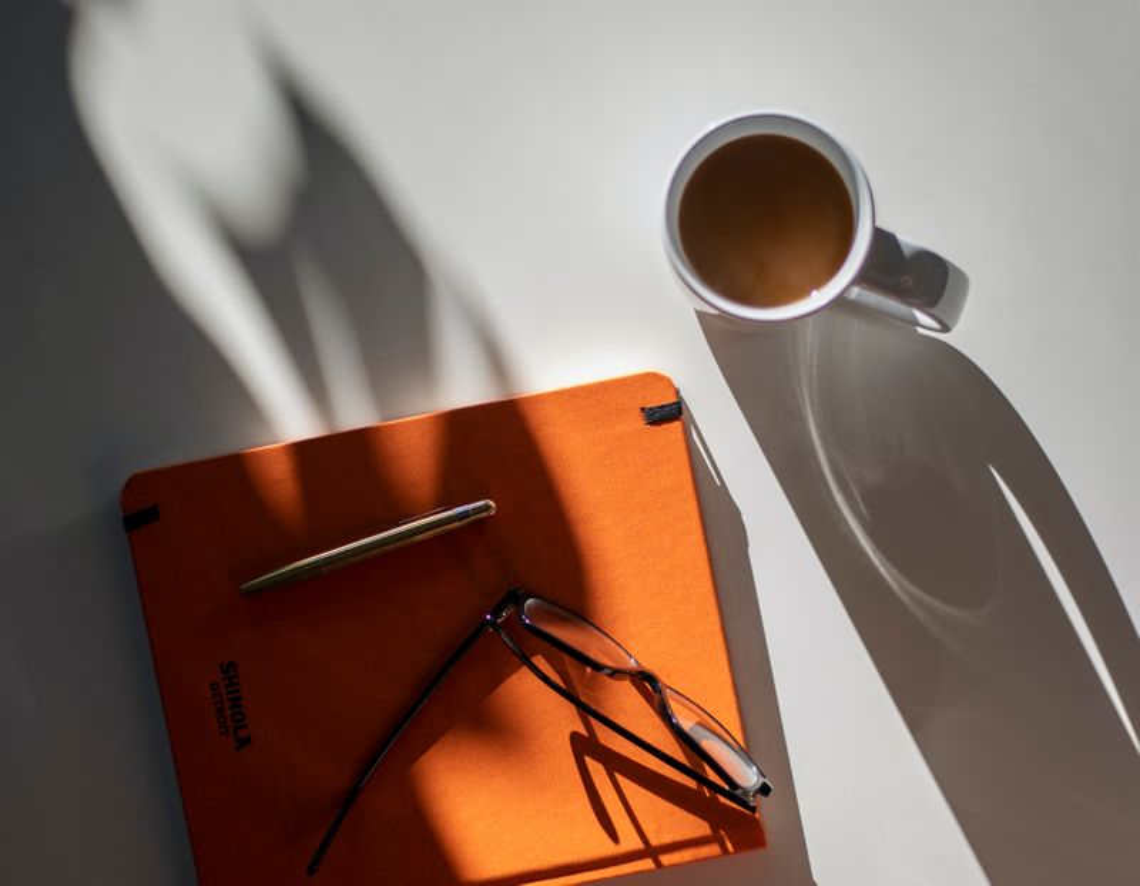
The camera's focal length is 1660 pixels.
Please tell me the depth of the eyeglasses @ (x=597, y=661) as seen from the camera.
=> 66.6 centimeters
What's the straight distance from the point at (x=141, y=671) over to the eyeglasses @ (x=597, y=661)?
=> 19.3 centimeters
I want to know how far the eyeglasses lens @ (x=577, y=634) is from the white ceramic coffee mug @ (x=865, y=259).
=> 18.6 centimeters
If I drew a straight line from the gold pen @ (x=372, y=544) to the eyeglasses temple arm @ (x=623, y=730), how long would it be?
=> 12.5 centimeters
Now find how far the point at (x=703, y=718) is from the point at (x=540, y=674).
=> 6.8 centimeters
